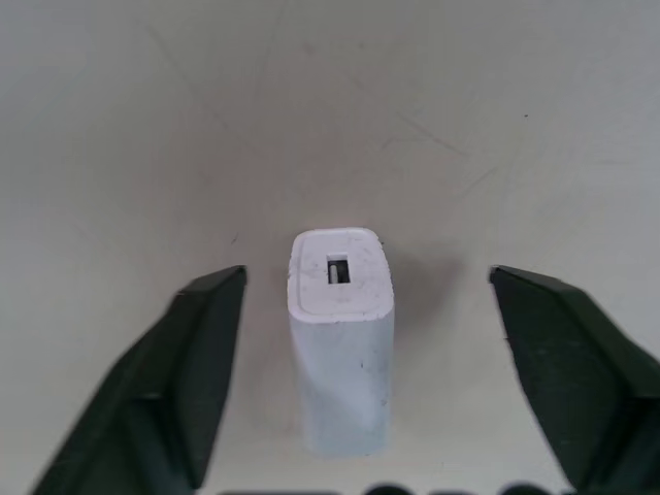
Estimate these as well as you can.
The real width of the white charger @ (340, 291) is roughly 0.8 in.
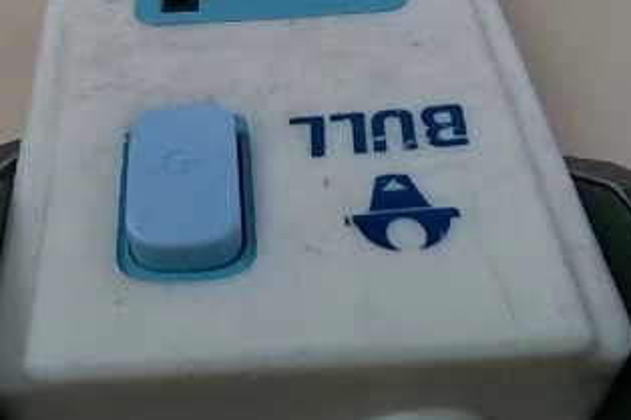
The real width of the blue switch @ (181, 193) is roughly 0.4 in.
